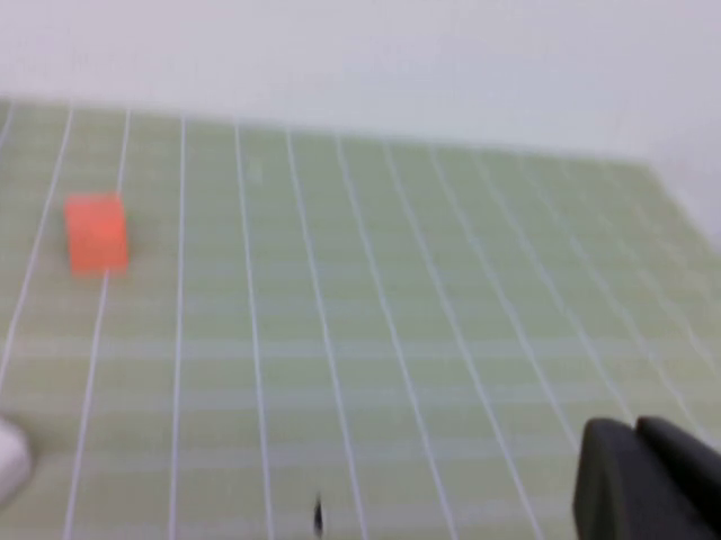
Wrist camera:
From the lens, pixel (225, 315) is about 18.3 in away.
The depth gap between pixel (151, 519) and the farther pixel (559, 484) is 2.6 in.
Of pixel (96, 501) and pixel (158, 124), the one with the larger depth is pixel (158, 124).
distance from pixel (225, 315) to pixel (151, 519) is roughly 6.1 in
From where the picture was taken, pixel (166, 253) is about 19.7 in away.
The distance between the camera and pixel (325, 415) comes out to 16.3 in.
